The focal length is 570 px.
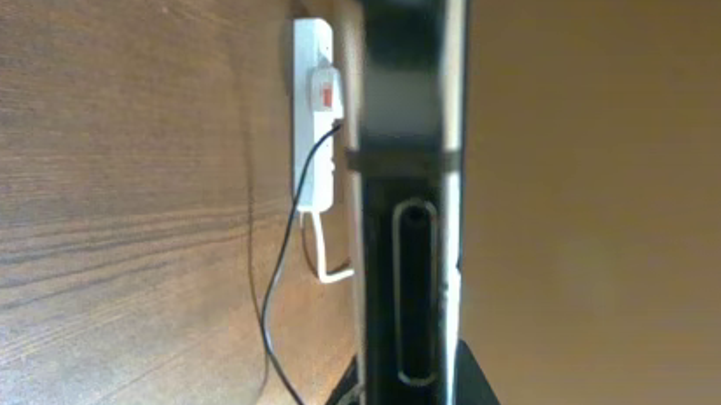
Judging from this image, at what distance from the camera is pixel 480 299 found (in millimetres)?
962

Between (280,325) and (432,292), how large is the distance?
55.6 centimetres

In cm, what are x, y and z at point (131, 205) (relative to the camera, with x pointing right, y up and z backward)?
(-14.0, -0.1, -36.9)

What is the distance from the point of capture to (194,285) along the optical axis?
17.30 inches

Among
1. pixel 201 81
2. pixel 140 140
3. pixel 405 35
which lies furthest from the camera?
pixel 201 81

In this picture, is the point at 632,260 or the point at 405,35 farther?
the point at 632,260

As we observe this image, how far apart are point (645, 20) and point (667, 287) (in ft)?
1.390

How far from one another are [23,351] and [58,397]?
0.037 metres

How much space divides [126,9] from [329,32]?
302 millimetres

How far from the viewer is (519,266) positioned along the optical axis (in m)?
0.931

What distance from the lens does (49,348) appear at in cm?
31.4

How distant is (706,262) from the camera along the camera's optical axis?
0.833 meters

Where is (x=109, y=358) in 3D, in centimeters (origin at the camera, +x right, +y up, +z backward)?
(-14.6, -9.1, -35.6)

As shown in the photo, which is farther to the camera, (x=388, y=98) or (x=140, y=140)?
(x=140, y=140)

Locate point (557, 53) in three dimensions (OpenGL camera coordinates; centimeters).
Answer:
(31.9, 24.2, -87.6)

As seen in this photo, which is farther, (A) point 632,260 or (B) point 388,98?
(A) point 632,260

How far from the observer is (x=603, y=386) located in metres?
0.903

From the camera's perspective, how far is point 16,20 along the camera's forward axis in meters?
0.283

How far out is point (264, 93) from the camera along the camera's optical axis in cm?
53.6

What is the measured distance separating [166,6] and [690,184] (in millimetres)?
785

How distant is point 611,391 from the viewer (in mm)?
900

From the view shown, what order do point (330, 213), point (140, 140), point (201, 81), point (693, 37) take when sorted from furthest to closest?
point (693, 37)
point (330, 213)
point (201, 81)
point (140, 140)

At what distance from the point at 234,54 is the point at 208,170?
0.338 feet
